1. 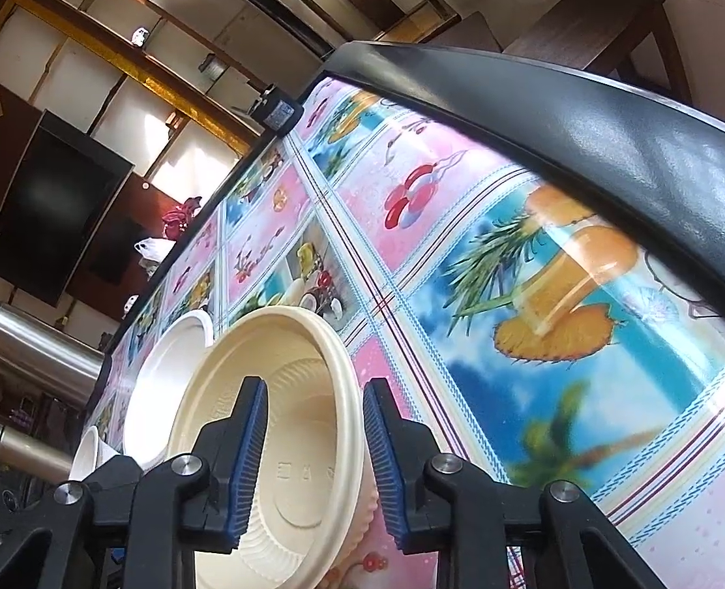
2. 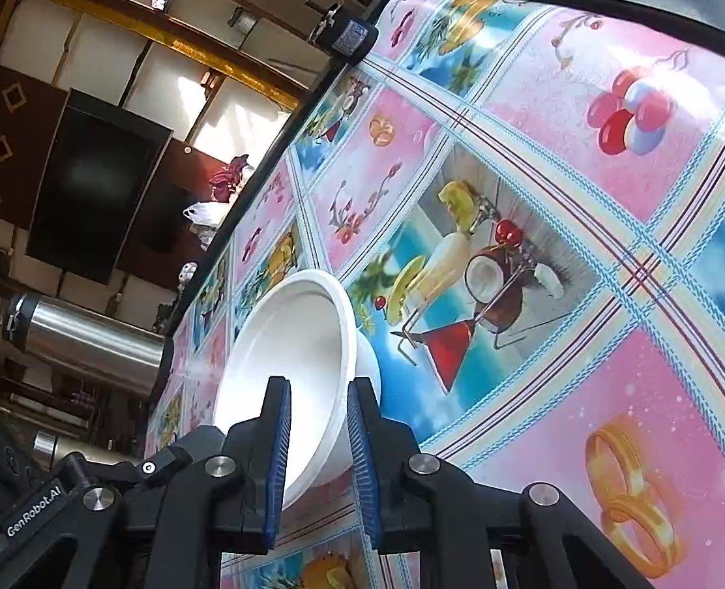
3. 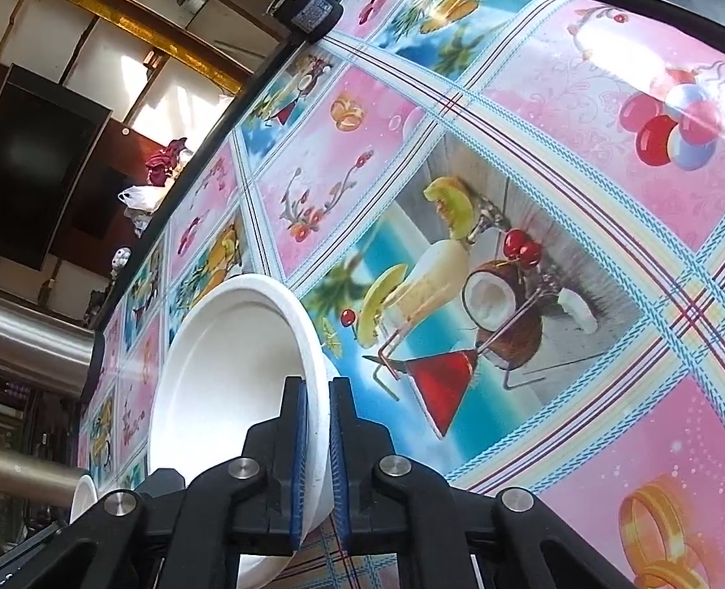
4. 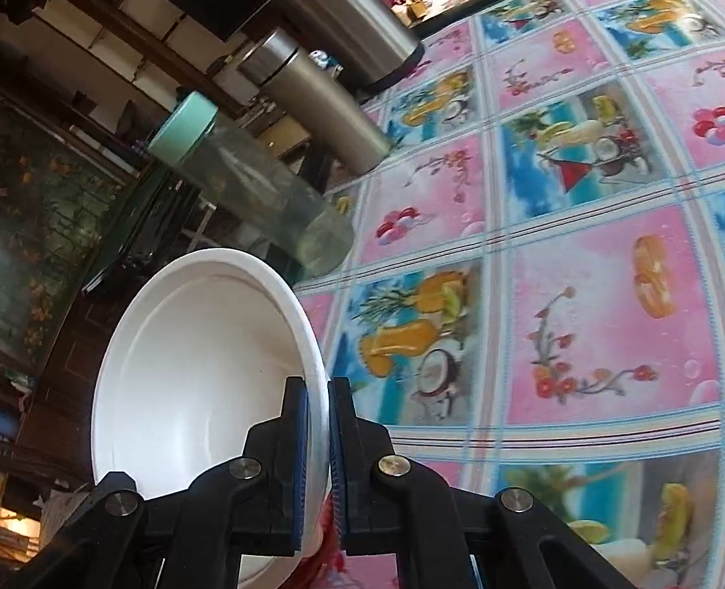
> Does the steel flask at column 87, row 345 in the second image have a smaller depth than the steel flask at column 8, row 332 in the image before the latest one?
no
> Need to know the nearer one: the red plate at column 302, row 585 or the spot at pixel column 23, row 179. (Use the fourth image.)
the red plate at column 302, row 585
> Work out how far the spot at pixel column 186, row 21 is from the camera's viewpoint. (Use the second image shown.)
roughly 159.6 centimeters
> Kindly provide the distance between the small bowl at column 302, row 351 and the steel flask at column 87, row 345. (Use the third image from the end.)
roughly 50.6 centimeters
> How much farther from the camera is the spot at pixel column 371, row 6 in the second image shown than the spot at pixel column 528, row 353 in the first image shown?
28.9 centimeters
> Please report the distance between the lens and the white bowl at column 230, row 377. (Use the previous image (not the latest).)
roughly 18.3 centimeters
